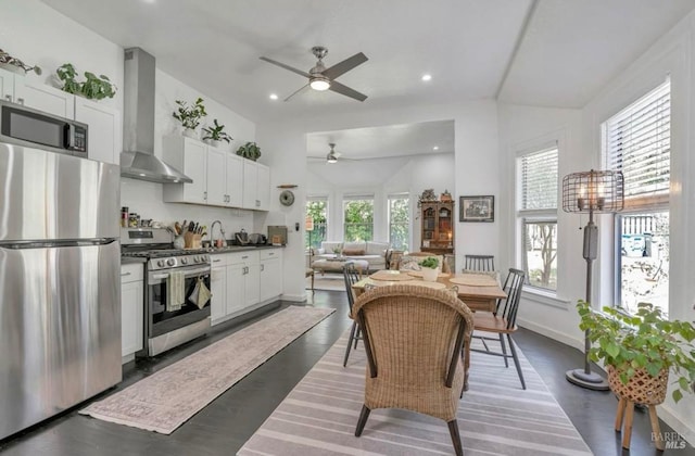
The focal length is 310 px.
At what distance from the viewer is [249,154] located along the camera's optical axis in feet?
16.4

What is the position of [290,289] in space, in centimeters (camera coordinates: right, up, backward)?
(-97, -105, -533)

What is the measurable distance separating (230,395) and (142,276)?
1.41m

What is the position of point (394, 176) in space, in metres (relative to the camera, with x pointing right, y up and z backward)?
(1.30, 1.42, -8.59)

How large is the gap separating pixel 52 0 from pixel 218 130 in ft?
6.27

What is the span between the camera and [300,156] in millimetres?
5348

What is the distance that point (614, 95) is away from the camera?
274cm

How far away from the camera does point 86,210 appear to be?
213 centimetres

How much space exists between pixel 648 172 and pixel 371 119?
349cm

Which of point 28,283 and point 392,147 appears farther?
point 392,147

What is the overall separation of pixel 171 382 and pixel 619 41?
4.29 metres

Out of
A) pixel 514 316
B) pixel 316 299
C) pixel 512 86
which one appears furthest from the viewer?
pixel 316 299

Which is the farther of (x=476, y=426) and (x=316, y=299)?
(x=316, y=299)

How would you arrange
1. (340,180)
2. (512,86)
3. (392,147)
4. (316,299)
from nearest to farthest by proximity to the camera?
1. (512,86)
2. (316,299)
3. (392,147)
4. (340,180)

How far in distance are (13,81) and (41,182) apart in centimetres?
88

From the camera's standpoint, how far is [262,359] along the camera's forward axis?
2.87 metres

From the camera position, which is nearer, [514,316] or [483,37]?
[514,316]

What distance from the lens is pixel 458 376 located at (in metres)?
1.81

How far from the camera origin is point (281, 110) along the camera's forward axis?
16.1ft

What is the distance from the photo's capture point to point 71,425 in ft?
6.34

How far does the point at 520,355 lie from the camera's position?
303 cm

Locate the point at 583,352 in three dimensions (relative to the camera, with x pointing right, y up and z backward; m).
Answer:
(2.33, -1.23, -3.08)

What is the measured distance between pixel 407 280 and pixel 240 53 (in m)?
2.89
